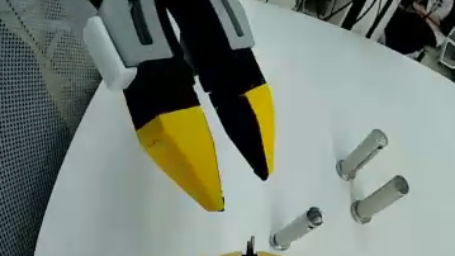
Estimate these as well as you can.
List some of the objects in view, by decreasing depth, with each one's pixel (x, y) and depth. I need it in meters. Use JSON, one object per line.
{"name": "silver metal cylinder", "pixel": [363, 211], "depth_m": 0.232}
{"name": "silver metal cylinder", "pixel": [375, 141], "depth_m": 0.222}
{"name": "silver metal cylinder", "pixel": [281, 240], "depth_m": 0.195}

